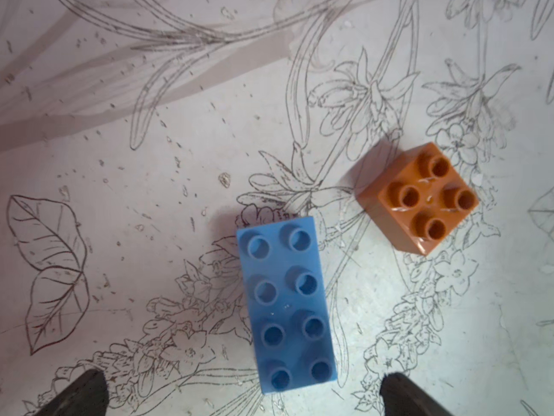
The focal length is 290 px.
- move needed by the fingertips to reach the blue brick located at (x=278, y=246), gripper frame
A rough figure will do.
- 1 centimeter right, 3 centimeters up, 4 centimeters forward
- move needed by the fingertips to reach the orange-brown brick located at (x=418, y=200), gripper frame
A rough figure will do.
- 7 centimeters right, 4 centimeters up, 4 centimeters forward
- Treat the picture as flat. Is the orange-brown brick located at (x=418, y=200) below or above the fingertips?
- above
